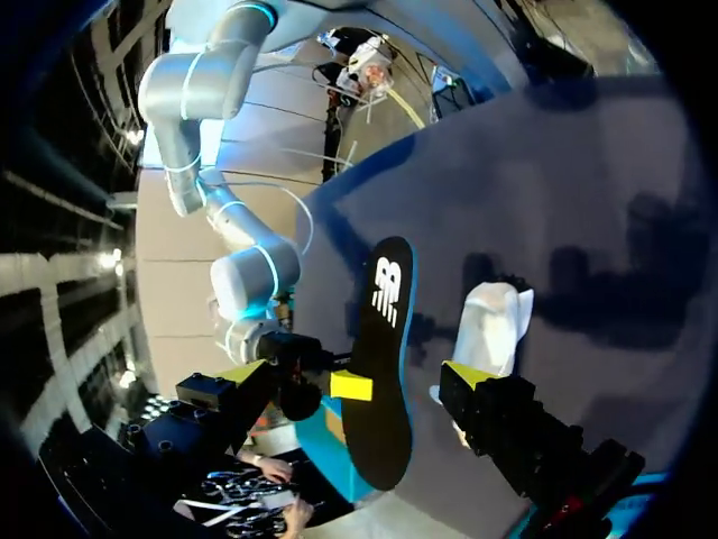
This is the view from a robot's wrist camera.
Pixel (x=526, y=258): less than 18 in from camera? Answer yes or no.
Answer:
Yes
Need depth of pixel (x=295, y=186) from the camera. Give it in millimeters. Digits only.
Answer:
2160
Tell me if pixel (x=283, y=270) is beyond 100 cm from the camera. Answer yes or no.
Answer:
No
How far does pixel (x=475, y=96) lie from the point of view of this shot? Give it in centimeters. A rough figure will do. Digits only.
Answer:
68
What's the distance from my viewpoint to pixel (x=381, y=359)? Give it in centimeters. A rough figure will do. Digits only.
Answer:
20
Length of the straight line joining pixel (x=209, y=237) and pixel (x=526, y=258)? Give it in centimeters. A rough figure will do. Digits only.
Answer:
221
